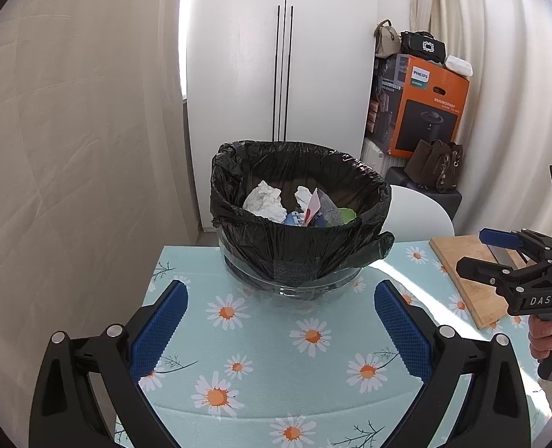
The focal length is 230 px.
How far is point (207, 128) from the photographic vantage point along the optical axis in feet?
3.75

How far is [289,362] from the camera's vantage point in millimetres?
273

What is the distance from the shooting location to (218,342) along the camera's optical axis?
0.955 feet

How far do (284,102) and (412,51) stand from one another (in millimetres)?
709

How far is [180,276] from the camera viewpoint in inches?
14.96

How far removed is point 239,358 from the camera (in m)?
0.27

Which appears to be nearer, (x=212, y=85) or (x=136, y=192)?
(x=136, y=192)

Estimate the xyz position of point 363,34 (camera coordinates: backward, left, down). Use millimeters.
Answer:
(-844, -450, -984)

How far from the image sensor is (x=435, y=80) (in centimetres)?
74.0

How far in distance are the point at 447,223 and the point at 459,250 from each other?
0.10m

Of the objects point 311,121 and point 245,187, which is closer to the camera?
point 245,187

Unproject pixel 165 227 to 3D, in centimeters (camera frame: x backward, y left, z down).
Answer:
(-89.0, 46.0, 1.9)

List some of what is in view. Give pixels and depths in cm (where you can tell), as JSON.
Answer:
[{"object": "table", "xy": [265, 353], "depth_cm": 28.4}, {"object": "black bag", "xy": [299, 232], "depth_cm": 21.2}, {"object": "wooden cutting board", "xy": [476, 299]}, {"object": "orange box", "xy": [428, 115], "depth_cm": 86.8}, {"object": "clear bin", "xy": [299, 285]}]

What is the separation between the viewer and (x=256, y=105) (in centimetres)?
109.0

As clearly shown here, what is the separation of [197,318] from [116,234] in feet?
1.35

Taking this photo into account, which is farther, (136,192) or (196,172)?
(196,172)

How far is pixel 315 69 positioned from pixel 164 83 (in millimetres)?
736

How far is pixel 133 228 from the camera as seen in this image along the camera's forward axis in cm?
63.5
